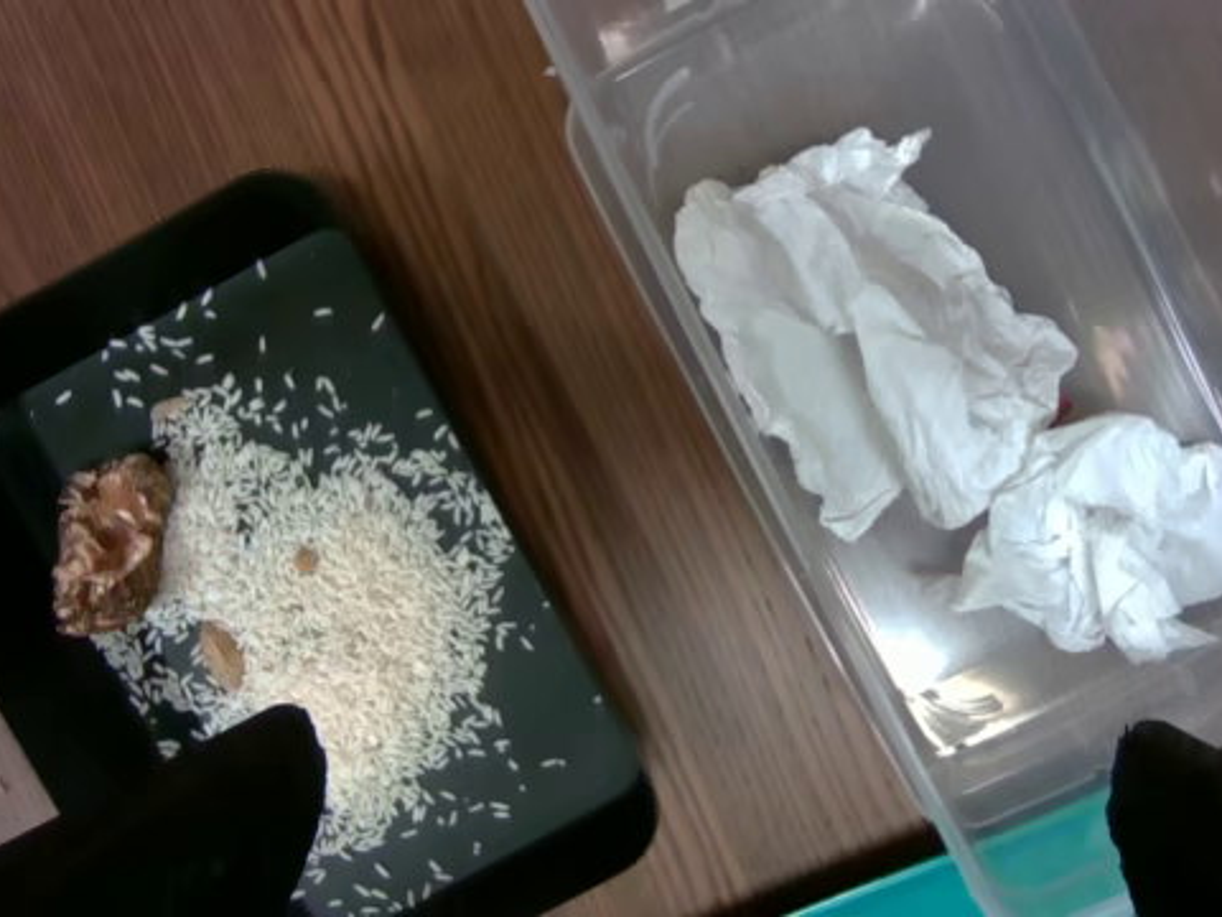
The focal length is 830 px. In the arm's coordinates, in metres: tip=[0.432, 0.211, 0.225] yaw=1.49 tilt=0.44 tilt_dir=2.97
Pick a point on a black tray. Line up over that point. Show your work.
Black tray: at (255, 245)
Where the gripper would land: (692, 535)
Gap right in the picture: about -0.164 m
Gap up in the picture: about 0.107 m
Picture right, in the arm's axes = (cos(yaw), sin(yaw)) = (cos(1.49), sin(1.49)) = (0.081, 0.997)
Picture up, in the arm's axes = (-sin(yaw), cos(yaw)) = (-0.997, 0.081)
Move = gap right * picture right + gap up * picture up = -0.164 * (0.081, 0.997) + 0.107 * (-0.997, 0.081) = (-0.120, -0.155) m
Goal = tip + move = (0.432, 0.211) + (-0.120, -0.155) = (0.312, 0.056) m
Distance to move = sqrt((-0.120)^2 + (-0.155)^2) = 0.196 m
Lined up already (within 0.02 m)? 0.196 >= 0.02, so no
